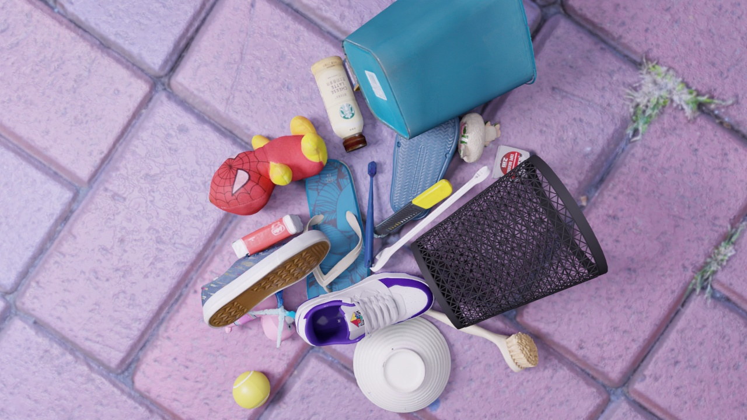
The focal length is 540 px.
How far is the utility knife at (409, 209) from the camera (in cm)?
92.7
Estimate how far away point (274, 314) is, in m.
0.913
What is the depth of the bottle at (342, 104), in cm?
93.2
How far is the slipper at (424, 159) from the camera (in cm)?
93.5
